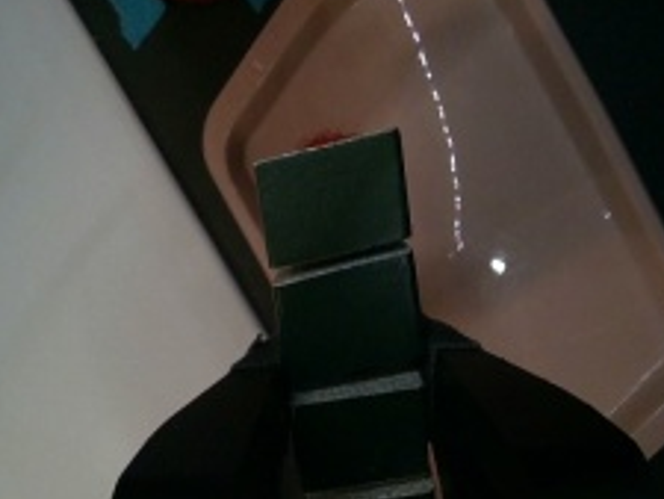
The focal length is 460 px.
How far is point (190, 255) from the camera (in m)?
0.25
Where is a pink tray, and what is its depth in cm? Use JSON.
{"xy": [538, 149], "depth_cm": 22.0}
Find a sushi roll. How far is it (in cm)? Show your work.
Location: (349, 296)
Edges: (282, 361), (422, 343)
Size in pixels = √((422 − 282)² + (361 − 343)²) = 141 px
Real size ≈ 3.3 cm
Distance = focal length × real size / size in pixels = 460 × 3.3 / 141 = 10.8 cm
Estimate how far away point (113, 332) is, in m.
0.26
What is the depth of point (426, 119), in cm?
22.6
